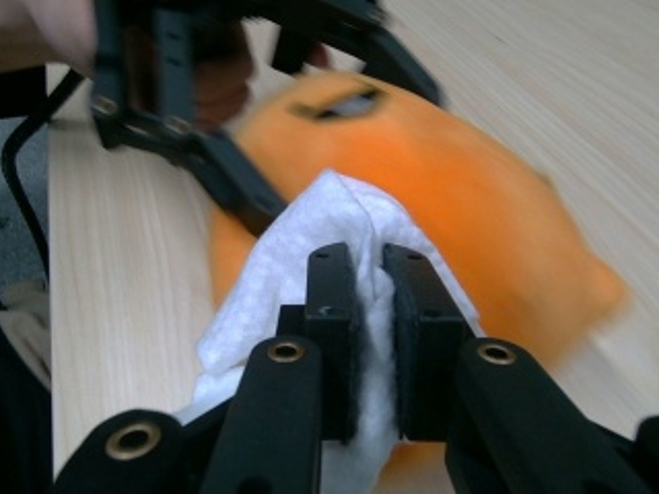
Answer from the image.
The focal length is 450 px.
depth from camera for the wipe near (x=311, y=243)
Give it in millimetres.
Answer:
99
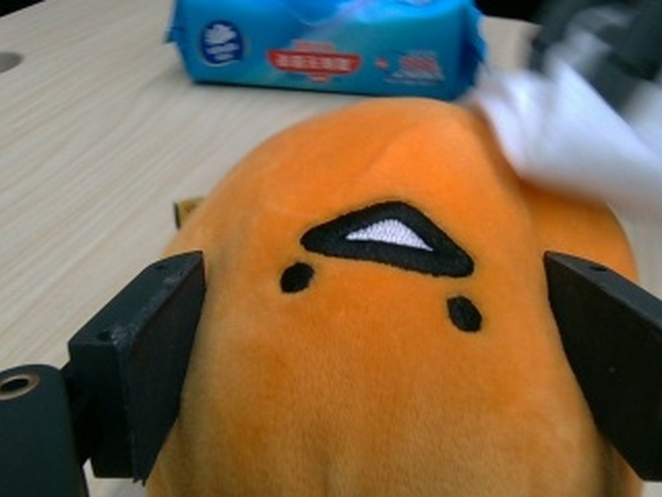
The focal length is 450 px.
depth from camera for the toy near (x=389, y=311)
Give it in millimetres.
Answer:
76
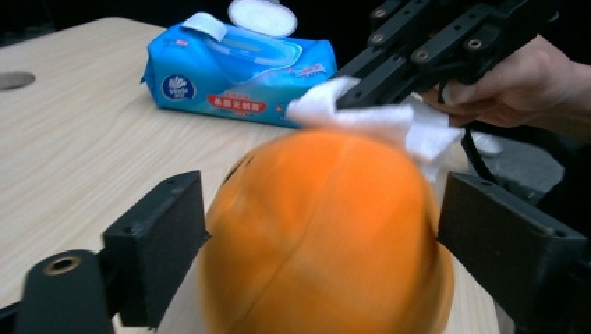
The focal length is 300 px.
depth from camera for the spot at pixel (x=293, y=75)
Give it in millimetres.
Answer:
309
